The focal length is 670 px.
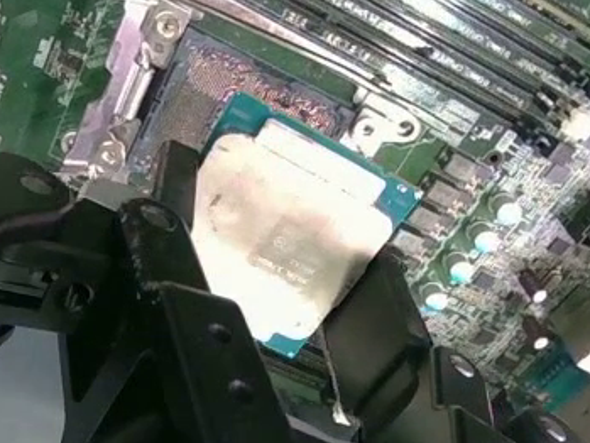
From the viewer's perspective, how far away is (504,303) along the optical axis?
0.26m

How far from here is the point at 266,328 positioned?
0.527ft

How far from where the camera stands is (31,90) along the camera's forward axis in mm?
214

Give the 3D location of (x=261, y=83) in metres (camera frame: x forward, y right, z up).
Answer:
(0.213, -0.011, 0.043)

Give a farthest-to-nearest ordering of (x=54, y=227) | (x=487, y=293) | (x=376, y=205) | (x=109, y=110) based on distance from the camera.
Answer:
(x=487, y=293)
(x=109, y=110)
(x=376, y=205)
(x=54, y=227)

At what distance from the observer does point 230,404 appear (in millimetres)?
76

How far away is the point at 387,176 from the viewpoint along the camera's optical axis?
148 mm

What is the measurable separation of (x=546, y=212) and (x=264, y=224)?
0.13 metres

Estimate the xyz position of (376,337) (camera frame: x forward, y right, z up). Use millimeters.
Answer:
(141, 17, -24)

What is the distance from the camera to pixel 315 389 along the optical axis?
27.4 cm

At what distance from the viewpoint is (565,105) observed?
209 mm

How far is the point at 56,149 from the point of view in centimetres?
22.4

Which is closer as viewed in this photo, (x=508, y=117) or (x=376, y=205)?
(x=376, y=205)

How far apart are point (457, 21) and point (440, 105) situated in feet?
0.09

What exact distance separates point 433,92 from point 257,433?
16.7cm

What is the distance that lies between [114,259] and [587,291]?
0.20 m

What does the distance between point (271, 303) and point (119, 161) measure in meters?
0.09

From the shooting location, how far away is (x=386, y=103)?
0.22 meters

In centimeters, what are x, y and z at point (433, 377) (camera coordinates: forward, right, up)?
(11.9, 2.4, -2.7)

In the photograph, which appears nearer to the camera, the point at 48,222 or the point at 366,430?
the point at 48,222

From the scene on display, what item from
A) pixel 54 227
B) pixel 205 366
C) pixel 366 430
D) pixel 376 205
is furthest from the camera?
pixel 376 205

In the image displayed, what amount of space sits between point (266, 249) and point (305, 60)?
84mm

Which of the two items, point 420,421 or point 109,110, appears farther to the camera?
point 109,110
